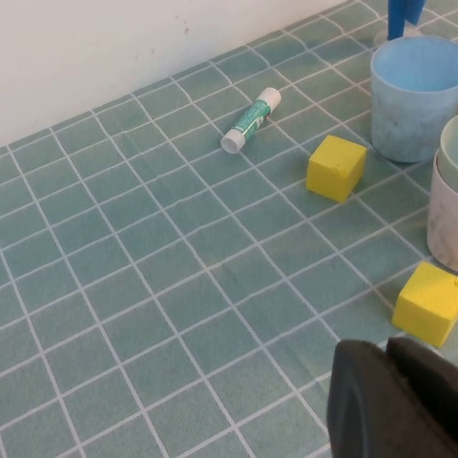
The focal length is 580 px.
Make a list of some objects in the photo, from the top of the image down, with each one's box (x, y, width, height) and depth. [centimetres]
- green glue stick: [220, 88, 61, 66]; 56.9 cm
- yellow cube: [306, 135, 61, 67]; 47.0 cm

